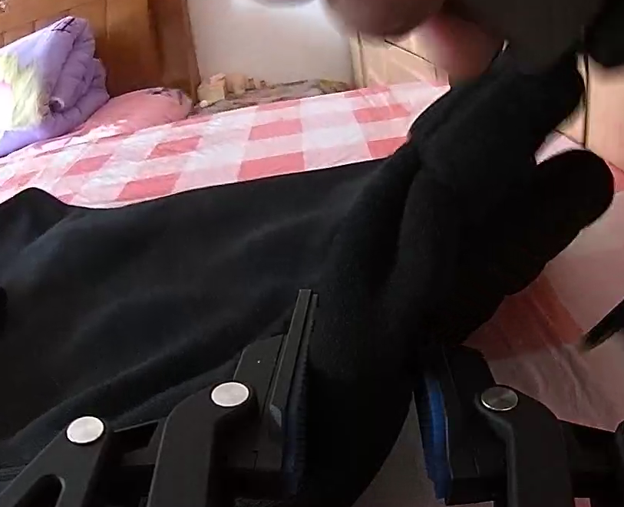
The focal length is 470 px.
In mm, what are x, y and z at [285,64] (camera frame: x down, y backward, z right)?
(-734, -1756, -112)

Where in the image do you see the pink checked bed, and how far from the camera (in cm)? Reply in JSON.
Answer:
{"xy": [281, 135], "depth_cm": 45.4}

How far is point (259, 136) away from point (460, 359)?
40.6 cm

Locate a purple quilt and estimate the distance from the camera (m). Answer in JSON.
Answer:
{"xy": [12, 89], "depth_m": 1.109}

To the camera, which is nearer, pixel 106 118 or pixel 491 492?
pixel 491 492

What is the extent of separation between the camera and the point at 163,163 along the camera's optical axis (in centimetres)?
44.3

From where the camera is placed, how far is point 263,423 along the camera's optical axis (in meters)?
0.080

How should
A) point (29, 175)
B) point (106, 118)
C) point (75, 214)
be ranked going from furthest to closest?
point (106, 118), point (29, 175), point (75, 214)

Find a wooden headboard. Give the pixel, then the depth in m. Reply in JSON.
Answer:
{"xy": [51, 4], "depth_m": 1.488}

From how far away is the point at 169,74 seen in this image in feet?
5.417

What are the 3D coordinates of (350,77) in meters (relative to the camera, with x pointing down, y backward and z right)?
(-0.693, -1.783, 0.146)

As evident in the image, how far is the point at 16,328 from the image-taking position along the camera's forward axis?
23.1cm

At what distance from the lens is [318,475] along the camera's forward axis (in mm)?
106

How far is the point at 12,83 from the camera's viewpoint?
111.0 cm

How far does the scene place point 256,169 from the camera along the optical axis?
387 millimetres

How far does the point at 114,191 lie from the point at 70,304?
183mm

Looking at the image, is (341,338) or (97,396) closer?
(341,338)

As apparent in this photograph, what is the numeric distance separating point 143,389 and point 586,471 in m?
0.164

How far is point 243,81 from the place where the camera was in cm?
174.2

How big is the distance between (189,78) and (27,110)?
711 mm
